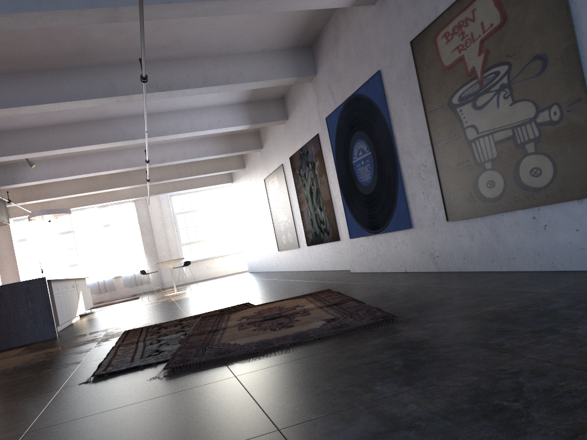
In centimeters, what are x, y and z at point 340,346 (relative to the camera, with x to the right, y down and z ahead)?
(29, 78, 330)

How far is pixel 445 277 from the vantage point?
5.78 metres

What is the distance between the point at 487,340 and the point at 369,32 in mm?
5449

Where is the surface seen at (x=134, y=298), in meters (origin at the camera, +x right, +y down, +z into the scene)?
(-5.04, 2.51, 17.13)

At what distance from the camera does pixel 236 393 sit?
2664 mm

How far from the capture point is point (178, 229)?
2277 centimetres

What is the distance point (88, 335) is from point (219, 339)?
3.98 metres

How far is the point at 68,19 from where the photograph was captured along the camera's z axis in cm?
578

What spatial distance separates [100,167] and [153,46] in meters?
6.52

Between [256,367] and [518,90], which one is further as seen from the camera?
[518,90]

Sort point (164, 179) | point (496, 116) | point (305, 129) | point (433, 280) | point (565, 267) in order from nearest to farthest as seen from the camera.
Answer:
point (565, 267)
point (496, 116)
point (433, 280)
point (305, 129)
point (164, 179)

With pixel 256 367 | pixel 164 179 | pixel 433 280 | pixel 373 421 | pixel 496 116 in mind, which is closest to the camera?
pixel 373 421

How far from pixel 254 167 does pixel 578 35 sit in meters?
12.8

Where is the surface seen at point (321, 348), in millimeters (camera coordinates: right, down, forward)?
(176, 808, 3342)

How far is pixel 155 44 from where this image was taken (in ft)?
26.3

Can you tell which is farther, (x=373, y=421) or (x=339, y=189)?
(x=339, y=189)

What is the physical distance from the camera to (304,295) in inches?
266

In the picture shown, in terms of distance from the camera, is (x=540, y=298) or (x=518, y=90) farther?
(x=518, y=90)

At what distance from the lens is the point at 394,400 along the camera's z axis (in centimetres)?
205

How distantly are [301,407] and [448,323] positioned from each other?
4.66 feet

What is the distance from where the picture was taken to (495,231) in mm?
5279

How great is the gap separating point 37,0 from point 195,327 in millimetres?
3650

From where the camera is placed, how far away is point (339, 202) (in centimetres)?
934
